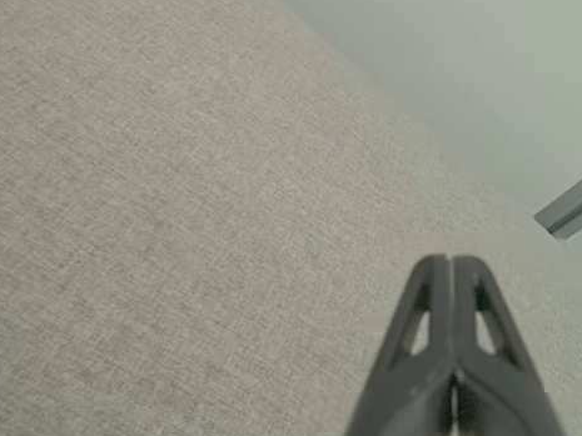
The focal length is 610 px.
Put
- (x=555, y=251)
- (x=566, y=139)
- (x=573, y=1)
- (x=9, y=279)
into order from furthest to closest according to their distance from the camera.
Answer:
(x=566, y=139), (x=573, y=1), (x=555, y=251), (x=9, y=279)

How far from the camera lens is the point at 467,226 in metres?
0.385

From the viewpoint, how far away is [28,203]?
0.739 ft

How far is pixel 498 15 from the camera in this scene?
66.1cm

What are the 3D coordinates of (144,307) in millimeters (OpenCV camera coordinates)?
(-46, 30, 222)

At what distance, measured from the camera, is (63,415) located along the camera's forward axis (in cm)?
19.0

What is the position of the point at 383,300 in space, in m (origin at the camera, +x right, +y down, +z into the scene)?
(0.043, 0.039, 0.288)

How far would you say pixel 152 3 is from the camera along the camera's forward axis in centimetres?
33.9

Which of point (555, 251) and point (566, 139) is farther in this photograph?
point (566, 139)

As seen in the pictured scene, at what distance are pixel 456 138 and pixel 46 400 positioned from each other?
65.0cm

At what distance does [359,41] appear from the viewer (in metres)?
0.732

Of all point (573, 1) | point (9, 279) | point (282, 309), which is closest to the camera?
point (9, 279)

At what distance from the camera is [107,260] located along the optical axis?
0.743 ft

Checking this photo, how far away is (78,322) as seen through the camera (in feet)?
0.684

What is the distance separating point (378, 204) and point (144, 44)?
13.6 cm

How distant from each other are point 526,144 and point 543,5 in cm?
17.5

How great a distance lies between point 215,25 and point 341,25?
394 mm

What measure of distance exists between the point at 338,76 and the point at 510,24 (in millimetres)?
342

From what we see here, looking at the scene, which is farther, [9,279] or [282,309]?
[282,309]

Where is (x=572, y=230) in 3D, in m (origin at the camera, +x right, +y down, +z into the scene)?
(0.384, 0.016, 0.789)

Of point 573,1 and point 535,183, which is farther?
point 535,183

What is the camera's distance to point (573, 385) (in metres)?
0.335

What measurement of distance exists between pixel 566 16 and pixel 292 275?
1.767 feet
